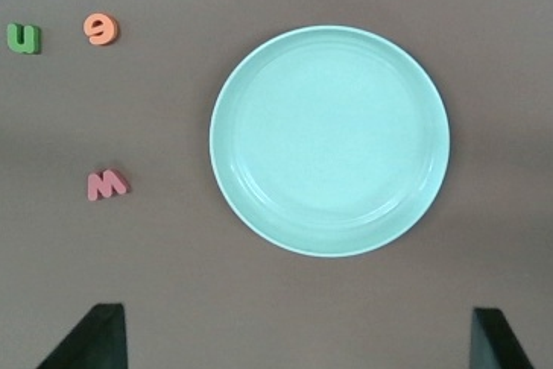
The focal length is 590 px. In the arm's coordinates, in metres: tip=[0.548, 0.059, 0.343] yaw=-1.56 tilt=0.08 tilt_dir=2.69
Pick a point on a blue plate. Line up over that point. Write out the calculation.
Blue plate: pixel (330, 134)
Going straight down, the gripper lands at: (339, 104)
Error right in the image: about -0.007 m
Error up in the image: about -0.026 m
Image right, in the arm's axes = (cos(yaw), sin(yaw)) = (cos(-1.56), sin(-1.56)) = (0.011, -1.000)
Image up, in the arm's axes = (-sin(yaw), cos(yaw)) = (1.000, 0.011)
Move = error right * image right + error up * image up = -0.007 * (0.011, -1.000) + (-0.026) * (1.000, 0.011) = (-0.026, 0.007) m
New position = tip + move = (0.548, 0.059) + (-0.026, 0.007) = (0.522, 0.066) m
Distance to move = sqrt((-0.026)^2 + 0.007^2) = 0.027 m
Already lined up (within 0.02 m)? 0.027 >= 0.02, so no
